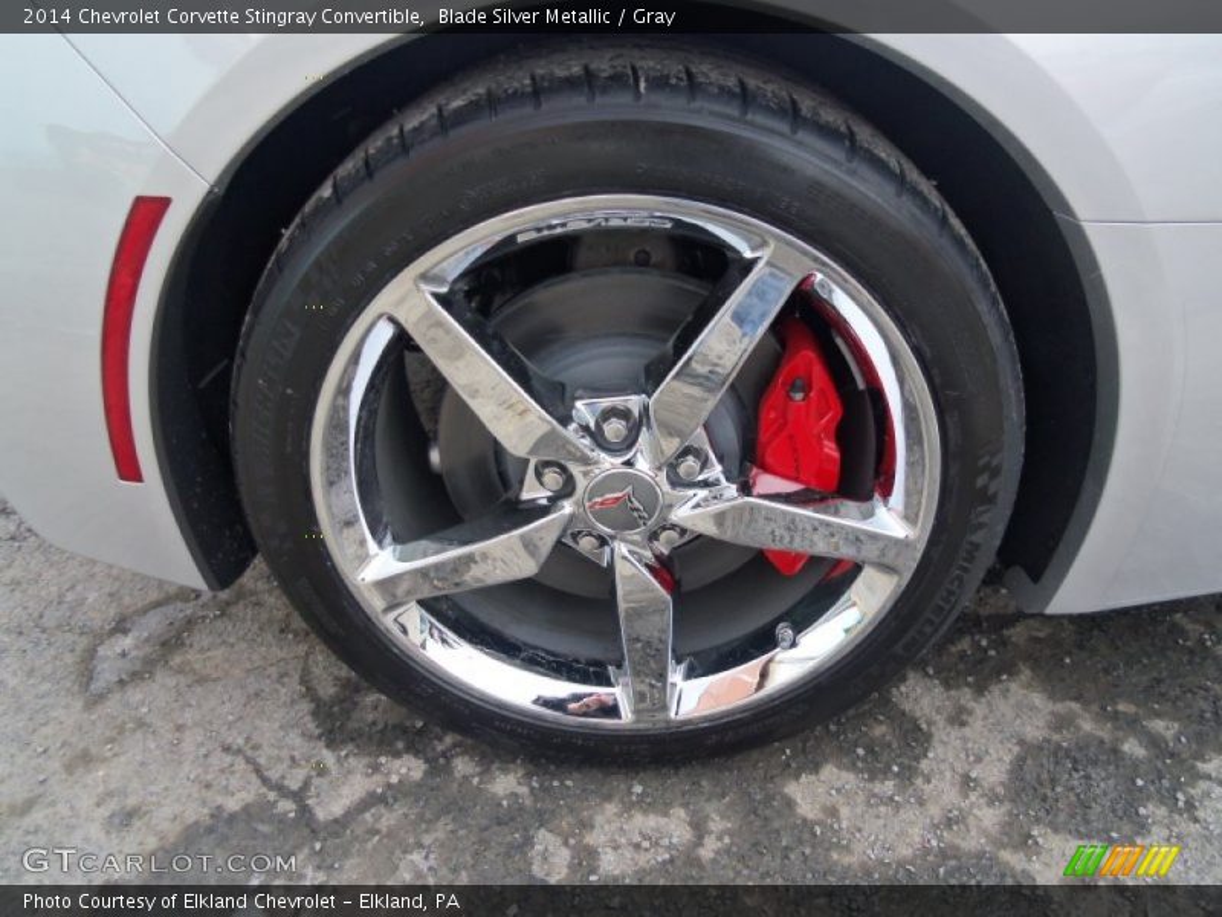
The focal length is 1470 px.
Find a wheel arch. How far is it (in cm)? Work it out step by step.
Position in the image: (845, 72)
Edges: (173, 271), (1105, 294)
Apparent size = √((1105 - 173)² + (294 - 271)²) = 932 px
Real size ≈ 79.3 cm
Depth = focal length · real size / apparent size = 1470 · 79.3 / 932 = 125.1 cm
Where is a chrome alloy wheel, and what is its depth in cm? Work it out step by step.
Position in the image: (622, 476)
Edges: (310, 480), (938, 466)
Apparent size = √((938 - 310)² + (480 - 466)²) = 628 px
Real size ≈ 55.1 cm
Depth = focal length · real size / apparent size = 1470 · 55.1 / 628 = 129.0 cm
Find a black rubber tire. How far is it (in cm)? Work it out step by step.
Position in the image: (630, 155)
Edges: (257, 307), (1008, 338)
Apparent size = √((1008 - 257)² + (338 - 307)²) = 752 px
Real size ≈ 59.8 cm
Depth = focal length · real size / apparent size = 1470 · 59.8 / 752 = 116.9 cm
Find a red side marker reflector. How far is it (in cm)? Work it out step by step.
Position in the image: (121, 329)
Edges: (121, 479), (139, 197)
Apparent size = √((139 - 121)² + (479 - 197)²) = 283 px
Real size ≈ 22.9 cm
Depth = focal length · real size / apparent size = 1470 · 22.9 / 283 = 119.0 cm
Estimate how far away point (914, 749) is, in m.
1.446
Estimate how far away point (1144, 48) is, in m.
1.092
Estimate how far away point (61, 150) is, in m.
1.127
